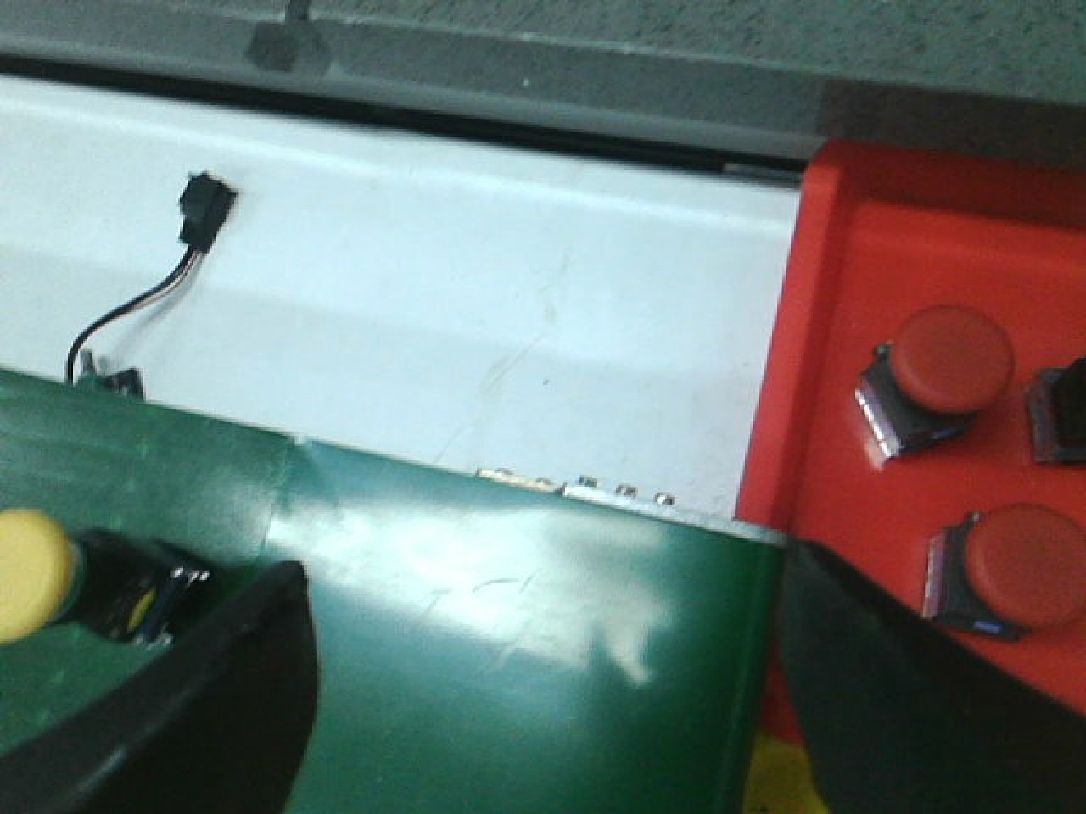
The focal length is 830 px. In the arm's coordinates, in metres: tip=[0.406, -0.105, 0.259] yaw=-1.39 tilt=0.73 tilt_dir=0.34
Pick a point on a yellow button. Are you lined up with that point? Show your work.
Yellow button: at (36, 546)
Going straight down, the gripper lands at: (631, 663)
Error right in the image: about -0.186 m
Error up in the image: about 0.039 m
Image right, in the arm's axes = (cos(yaw), sin(yaw)) = (cos(-1.39), sin(-1.39)) = (0.180, -0.984)
Image up, in the arm's axes = (-sin(yaw), cos(yaw)) = (0.984, 0.180)
Move = error right * image right + error up * image up = -0.186 * (0.180, -0.984) + 0.039 * (0.984, 0.180) = (0.005, 0.190) m
Target = tip + move = (0.406, -0.105) + (0.005, 0.190) = (0.411, 0.085) m
Distance to move = sqrt(0.005^2 + 0.190^2) = 0.190 m
Lined up (within 0.02 m)? 0.190 >= 0.02, so no
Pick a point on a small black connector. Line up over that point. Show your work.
Small black connector: at (206, 202)
Going straight down, the gripper lands at: (631, 663)
Error right in the image: about -0.204 m
Error up in the image: about 0.229 m
Image right, in the arm's axes = (cos(yaw), sin(yaw)) = (cos(-1.39), sin(-1.39)) = (0.180, -0.984)
Image up, in the arm's axes = (-sin(yaw), cos(yaw)) = (0.984, 0.180)
Move = error right * image right + error up * image up = -0.204 * (0.180, -0.984) + 0.229 * (0.984, 0.180) = (0.189, 0.242) m
Target = tip + move = (0.406, -0.105) + (0.189, 0.242) = (0.595, 0.137) m
Distance to move = sqrt(0.189^2 + 0.242^2) = 0.307 m
Lined up before moving (within 0.02 m)? 0.307 >= 0.02, so no
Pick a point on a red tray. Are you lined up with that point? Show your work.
Red tray: at (903, 229)
Going straight down, the gripper lands at: (631, 663)
Error right in the image: about 0.125 m
Error up in the image: about 0.180 m
Image right, in the arm's axes = (cos(yaw), sin(yaw)) = (cos(-1.39), sin(-1.39)) = (0.180, -0.984)
Image up, in the arm's axes = (-sin(yaw), cos(yaw)) = (0.984, 0.180)
Move = error right * image right + error up * image up = 0.125 * (0.180, -0.984) + 0.180 * (0.984, 0.180) = (0.200, -0.091) m
Target = tip + move = (0.406, -0.105) + (0.200, -0.091) = (0.606, -0.196) m
Distance to move = sqrt(0.200^2 + (-0.091)^2) = 0.220 m
Lined up (within 0.02 m)? 0.220 >= 0.02, so no
